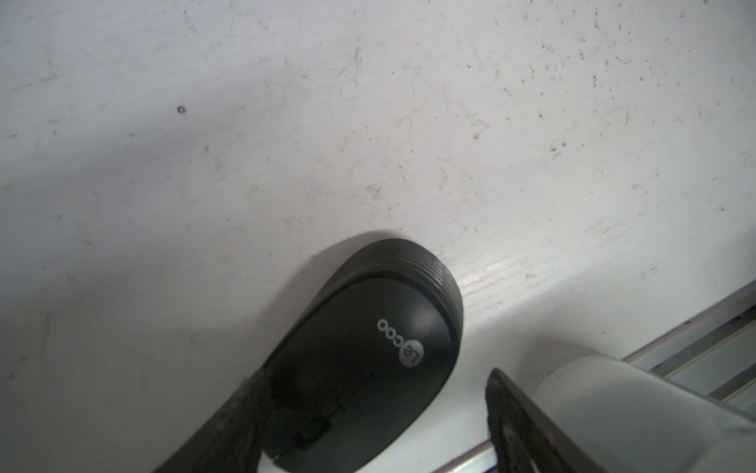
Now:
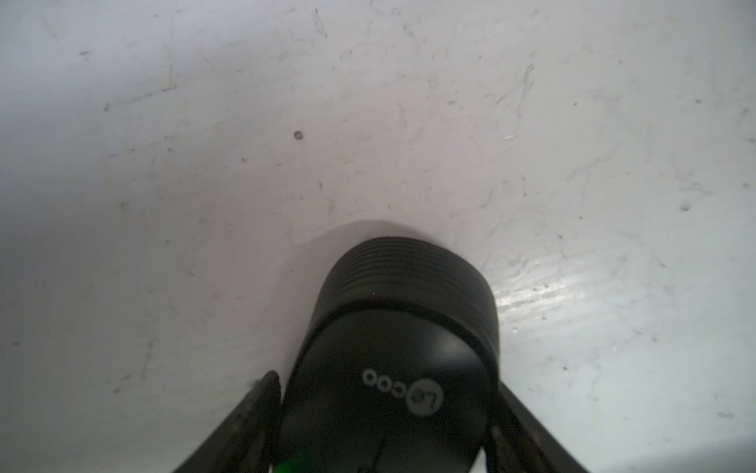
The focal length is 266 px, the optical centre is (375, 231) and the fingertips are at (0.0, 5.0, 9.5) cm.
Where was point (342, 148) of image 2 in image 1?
[221, 117]
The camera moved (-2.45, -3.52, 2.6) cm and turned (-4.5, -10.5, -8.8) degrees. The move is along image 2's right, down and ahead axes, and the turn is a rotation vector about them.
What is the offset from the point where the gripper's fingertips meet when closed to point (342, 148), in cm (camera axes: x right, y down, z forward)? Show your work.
In image 1: (221, 117)
Lens distortion: small
Without the rotation = (221, 117) rotated by (4.5, 10.5, 8.8) degrees = (295, 83)
Parallax in y = 83 − 148 = -65 px
Pixels from centre = 83 − 231 = -148 px
Depth = (focal length × move down − pixels from centre × move ahead) ÷ parallax = (266 × (-3.52) − (-148) × 2.6) ÷ (-65) = (-936.32 − (-384.8)) ÷ (-65) = -551.52 ÷ (-65) = 8.5 cm
Right of the camera ≈ -1.1 cm
Down from the camera ≈ -2.5 cm
Offset = (right, down, depth) − fingertips = (-1.1, -2.5, 8.5) − (0.0, 5.0, 9.5) = (-1.1, -7.5, -1.0) cm
Would closing now pinch that exact spot? no
